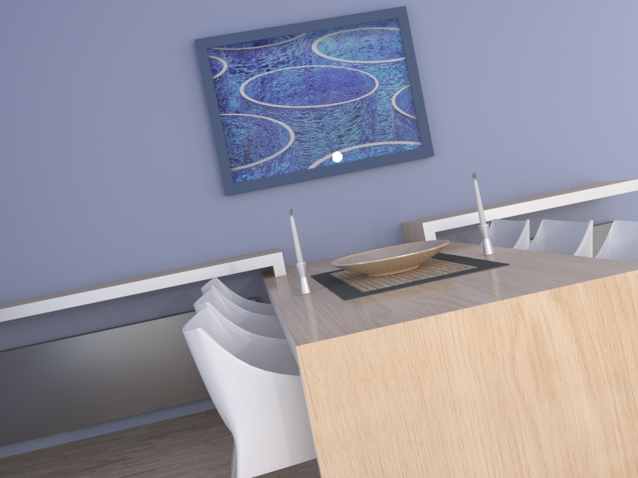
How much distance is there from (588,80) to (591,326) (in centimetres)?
289

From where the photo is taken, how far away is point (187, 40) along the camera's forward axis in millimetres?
3986

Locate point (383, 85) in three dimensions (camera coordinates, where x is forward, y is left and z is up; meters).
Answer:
(4.06, -0.38, 0.90)

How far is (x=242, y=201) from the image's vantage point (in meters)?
4.06

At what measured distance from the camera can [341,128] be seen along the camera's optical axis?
404 centimetres

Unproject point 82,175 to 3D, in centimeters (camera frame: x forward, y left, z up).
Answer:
(394, 133, 36)

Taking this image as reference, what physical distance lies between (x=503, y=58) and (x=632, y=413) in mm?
2838

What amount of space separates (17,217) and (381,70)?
2.23 m

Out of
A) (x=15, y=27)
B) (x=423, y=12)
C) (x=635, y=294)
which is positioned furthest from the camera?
(x=423, y=12)

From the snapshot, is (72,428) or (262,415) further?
(72,428)

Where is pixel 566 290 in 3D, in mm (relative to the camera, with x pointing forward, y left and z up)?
(1841, -656, -137)

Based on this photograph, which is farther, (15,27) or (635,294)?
(15,27)

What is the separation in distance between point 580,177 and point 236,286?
7.28 feet

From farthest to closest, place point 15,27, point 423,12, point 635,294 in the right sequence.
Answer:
point 423,12 > point 15,27 > point 635,294

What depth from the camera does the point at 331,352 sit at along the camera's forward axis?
1771mm

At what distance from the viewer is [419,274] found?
2617mm

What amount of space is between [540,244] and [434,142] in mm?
1295

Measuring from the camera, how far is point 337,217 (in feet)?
13.5

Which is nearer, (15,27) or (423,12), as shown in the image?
(15,27)

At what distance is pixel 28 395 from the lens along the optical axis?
387 cm

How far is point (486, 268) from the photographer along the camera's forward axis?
2.41 m

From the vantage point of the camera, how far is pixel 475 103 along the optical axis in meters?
4.21

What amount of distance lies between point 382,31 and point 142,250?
1883 mm
